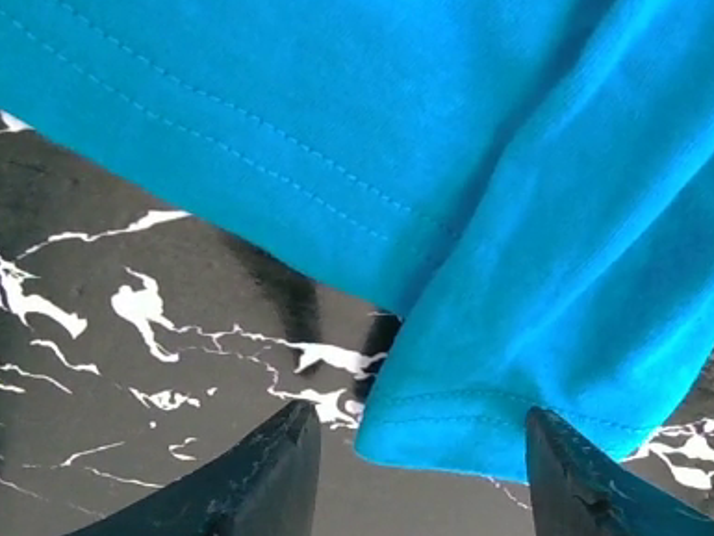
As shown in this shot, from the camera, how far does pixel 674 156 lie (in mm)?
100

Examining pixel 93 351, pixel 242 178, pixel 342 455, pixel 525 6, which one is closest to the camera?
pixel 525 6

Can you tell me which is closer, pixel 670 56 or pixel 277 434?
pixel 670 56

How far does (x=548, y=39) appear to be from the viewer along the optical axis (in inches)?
4.10

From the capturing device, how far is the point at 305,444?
0.12 m

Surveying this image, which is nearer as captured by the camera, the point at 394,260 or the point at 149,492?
the point at 394,260

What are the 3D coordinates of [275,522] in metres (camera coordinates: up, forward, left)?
(-0.036, 0.101, 0.011)

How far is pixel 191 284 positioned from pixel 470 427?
0.204 ft

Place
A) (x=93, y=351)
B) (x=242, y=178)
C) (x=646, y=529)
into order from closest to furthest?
(x=646, y=529) < (x=242, y=178) < (x=93, y=351)

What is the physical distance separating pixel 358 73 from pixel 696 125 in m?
0.05

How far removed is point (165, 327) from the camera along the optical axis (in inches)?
5.71

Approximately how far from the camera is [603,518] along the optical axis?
8.4cm

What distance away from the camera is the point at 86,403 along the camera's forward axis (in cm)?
15.9

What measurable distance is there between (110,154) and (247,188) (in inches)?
0.84

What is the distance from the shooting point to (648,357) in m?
0.12

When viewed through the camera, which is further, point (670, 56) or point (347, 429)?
point (347, 429)

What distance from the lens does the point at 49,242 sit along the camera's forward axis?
13.2cm

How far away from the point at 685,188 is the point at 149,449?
0.417 feet

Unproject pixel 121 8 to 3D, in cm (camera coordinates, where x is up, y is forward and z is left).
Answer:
(3.5, 10.5, 3.2)

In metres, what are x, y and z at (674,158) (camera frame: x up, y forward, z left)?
(0.016, 0.100, -0.045)

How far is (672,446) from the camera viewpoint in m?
0.17

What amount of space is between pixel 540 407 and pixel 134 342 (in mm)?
82
